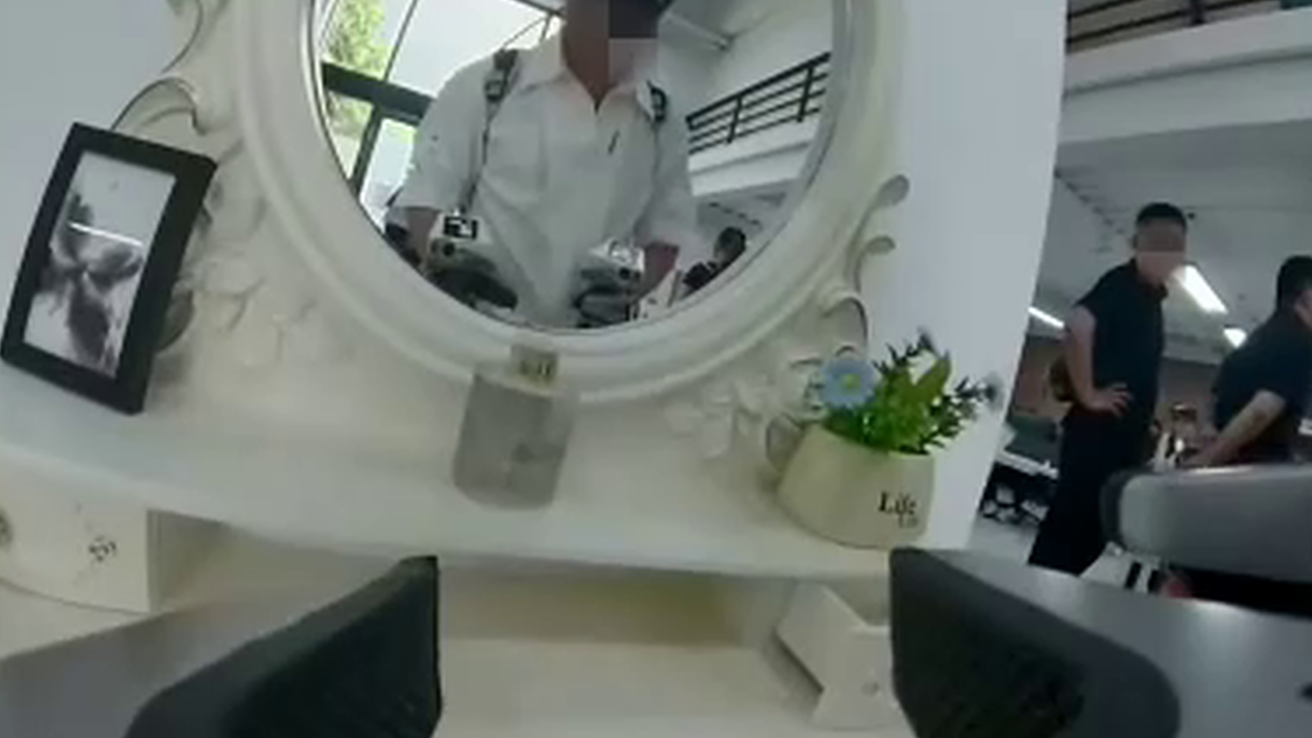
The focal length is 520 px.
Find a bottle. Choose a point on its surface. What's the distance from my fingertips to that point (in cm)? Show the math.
Where the fingertips would meet: pixel (707, 534), depth ~ 11.0 cm
Bottle: pixel (512, 449), depth ~ 29.1 cm
Forward = object depth - fingertip depth = 29.1 - 11.0 = 18.1 cm
Right of the fingertips ~ -10.0 cm
Down from the fingertips ~ 3.8 cm
Total distance = sqrt(forward**2 + right**2 + down**2) = sqrt(18.1**2 + (-10.0)**2 + 3.8**2) = 21.0 cm
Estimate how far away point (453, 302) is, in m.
0.349
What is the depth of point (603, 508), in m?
0.347
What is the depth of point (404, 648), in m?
0.064
